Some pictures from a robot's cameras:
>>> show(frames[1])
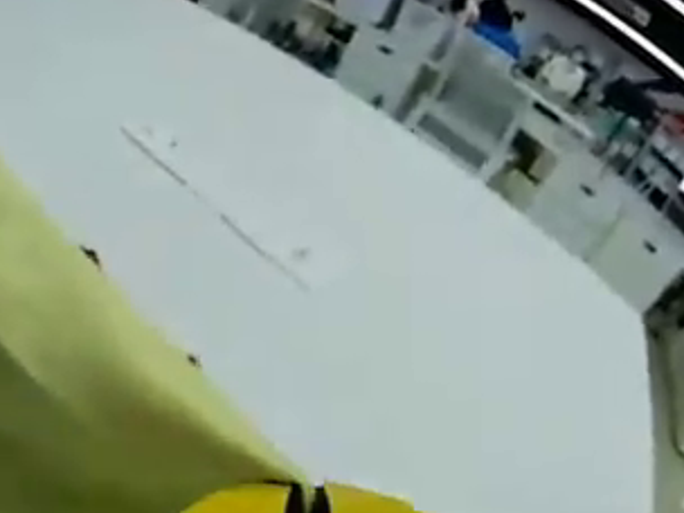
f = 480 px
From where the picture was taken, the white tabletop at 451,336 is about 47.7 cm away.
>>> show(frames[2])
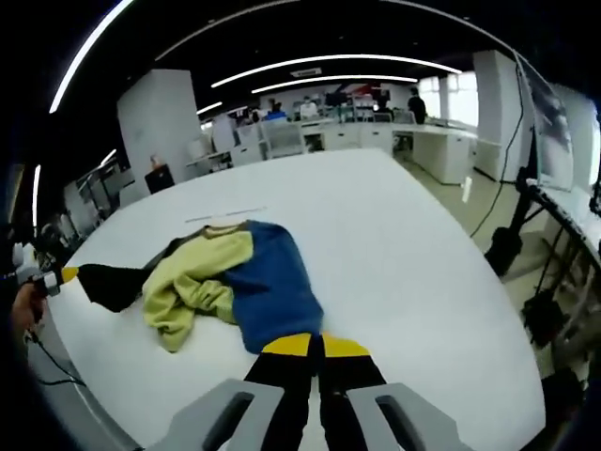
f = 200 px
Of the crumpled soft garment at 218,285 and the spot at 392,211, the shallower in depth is the crumpled soft garment at 218,285.
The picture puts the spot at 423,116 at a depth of 270.3 cm.
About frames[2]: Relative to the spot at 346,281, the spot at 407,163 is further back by 256.8 cm.
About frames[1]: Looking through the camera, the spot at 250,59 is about 89.2 cm away.
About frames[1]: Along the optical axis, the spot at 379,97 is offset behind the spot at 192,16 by 128.3 cm.
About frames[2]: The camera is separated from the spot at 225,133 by 208.4 cm.
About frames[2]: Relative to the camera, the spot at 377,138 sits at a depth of 197.0 cm.
